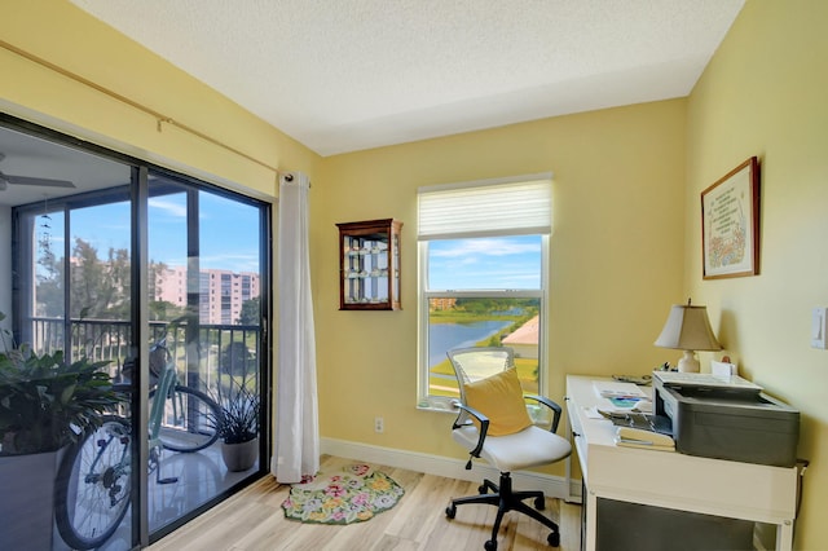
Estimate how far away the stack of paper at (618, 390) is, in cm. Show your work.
Edge pixels: (593, 391), (647, 393)
Actual size ≈ 29.7 cm
Apparent size = √((647 − 593)² + (393 − 391)²) = 54 px
Focal length ≈ 360 px
Depth = focal length × actual size ÷ apparent size = 360 × 29.7 ÷ 54 = 198.0 cm
